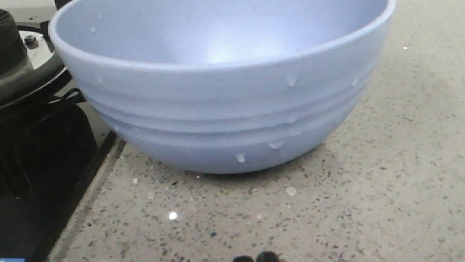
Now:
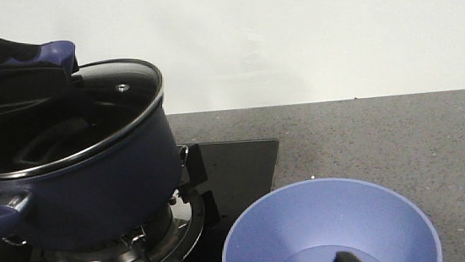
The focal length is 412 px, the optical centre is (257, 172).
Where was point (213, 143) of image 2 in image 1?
hidden
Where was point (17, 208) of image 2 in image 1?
out of view
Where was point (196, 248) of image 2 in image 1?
[53, 87]
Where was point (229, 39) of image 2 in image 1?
out of view
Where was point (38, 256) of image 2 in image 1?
out of view
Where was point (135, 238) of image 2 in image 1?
out of view
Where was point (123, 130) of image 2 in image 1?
out of view
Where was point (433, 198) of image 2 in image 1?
hidden
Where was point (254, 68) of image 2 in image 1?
out of view
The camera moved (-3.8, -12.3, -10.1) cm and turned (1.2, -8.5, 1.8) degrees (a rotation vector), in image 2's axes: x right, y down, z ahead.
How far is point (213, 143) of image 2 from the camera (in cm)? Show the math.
Match in image 1: hidden, so can't triangulate
Estimated depth ≈ 56.2 cm
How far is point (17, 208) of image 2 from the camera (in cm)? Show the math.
Match in image 1: out of view, so can't triangulate
Estimated depth ≈ 28.8 cm
